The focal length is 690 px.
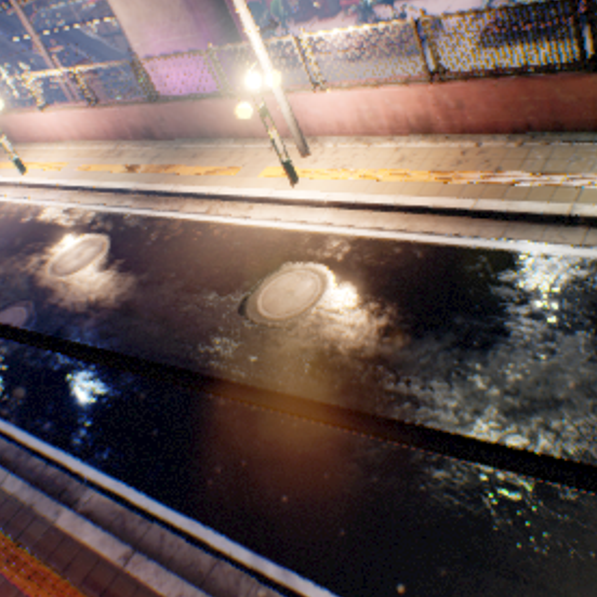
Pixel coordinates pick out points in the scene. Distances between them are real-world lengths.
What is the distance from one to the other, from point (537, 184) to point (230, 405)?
5392mm

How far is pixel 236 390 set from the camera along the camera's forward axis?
149 cm

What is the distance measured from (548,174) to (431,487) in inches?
204

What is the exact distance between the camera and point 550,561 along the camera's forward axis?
654 cm

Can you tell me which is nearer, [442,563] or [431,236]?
[442,563]

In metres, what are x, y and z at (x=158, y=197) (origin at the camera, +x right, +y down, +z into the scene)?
(-3.08, -2.26, 14.96)

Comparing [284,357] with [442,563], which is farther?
[284,357]

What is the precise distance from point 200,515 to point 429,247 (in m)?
4.87

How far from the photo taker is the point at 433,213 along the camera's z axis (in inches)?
424

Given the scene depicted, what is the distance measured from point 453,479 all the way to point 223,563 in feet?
8.35

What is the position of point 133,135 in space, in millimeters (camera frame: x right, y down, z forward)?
(-4329, -4299, 17461)

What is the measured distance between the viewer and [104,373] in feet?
35.9

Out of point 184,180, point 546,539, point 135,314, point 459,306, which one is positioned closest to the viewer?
point 546,539

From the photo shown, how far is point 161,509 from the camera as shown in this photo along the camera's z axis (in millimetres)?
8561

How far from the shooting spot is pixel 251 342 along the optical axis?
10.2 meters

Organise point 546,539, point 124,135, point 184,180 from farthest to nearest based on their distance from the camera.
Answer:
point 124,135 → point 184,180 → point 546,539

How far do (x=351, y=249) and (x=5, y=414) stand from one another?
237 inches

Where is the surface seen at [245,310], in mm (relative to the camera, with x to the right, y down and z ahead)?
(-835, 126, 10821)

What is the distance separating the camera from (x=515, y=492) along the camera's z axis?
23.3 feet

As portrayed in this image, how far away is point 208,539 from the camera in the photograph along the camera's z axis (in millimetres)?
8008

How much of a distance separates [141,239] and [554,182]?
7893 millimetres

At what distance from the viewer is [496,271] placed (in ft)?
30.9

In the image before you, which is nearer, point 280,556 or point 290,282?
point 280,556
